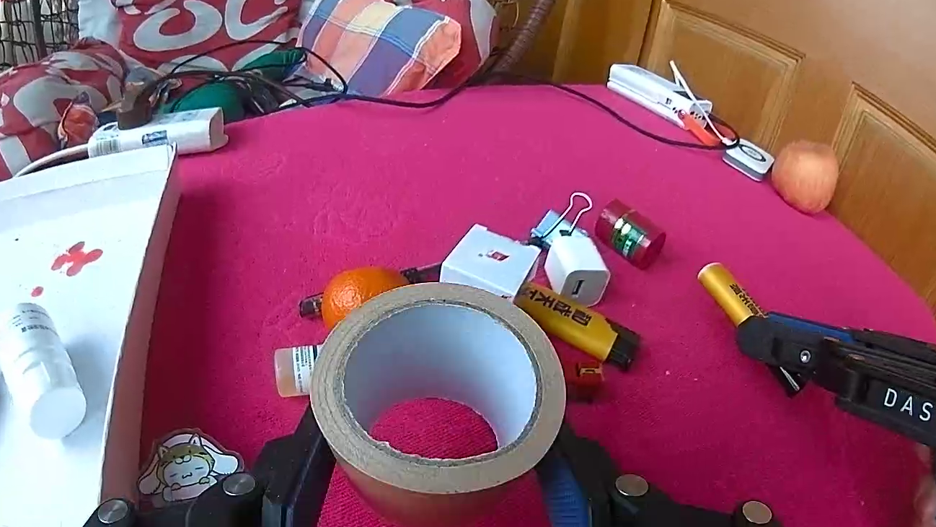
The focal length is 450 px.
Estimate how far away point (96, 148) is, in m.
0.29
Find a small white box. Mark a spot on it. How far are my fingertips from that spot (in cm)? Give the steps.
Where the fingertips would meet: pixel (431, 410), depth: about 13.1 cm
Small white box: pixel (487, 260), depth: about 17.8 cm
Ahead = object depth - fingertip depth = 17.8 - 13.1 = 4.7 cm
Right of the fingertips: about 2.3 cm
Down from the fingertips: about -4.8 cm
Total distance = sqrt(ahead^2 + right^2 + down^2) = sqrt(4.7^2 + 2.3^2 + (-4.8)^2) = 7.1 cm
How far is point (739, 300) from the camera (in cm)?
17.5
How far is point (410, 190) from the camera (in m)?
0.31
